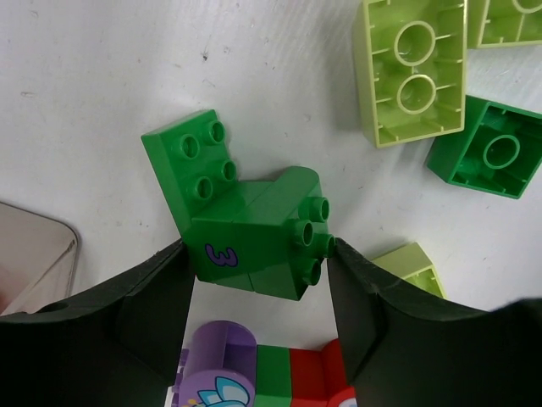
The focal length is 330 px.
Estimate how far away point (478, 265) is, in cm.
17.0
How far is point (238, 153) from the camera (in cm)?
14.2
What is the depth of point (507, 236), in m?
0.162
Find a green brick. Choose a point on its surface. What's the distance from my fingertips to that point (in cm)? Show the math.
Where the fingertips would meet: pixel (260, 244), depth: about 14.9 cm
Green brick: pixel (273, 381), depth: about 17.4 cm
Ahead = object depth - fingertip depth = 17.4 - 14.9 = 2.5 cm
Right of the fingertips: about 0.6 cm
Down from the fingertips: about 7.5 cm
Total distance = sqrt(ahead^2 + right^2 + down^2) = sqrt(2.5^2 + 0.6^2 + 7.5^2) = 7.9 cm
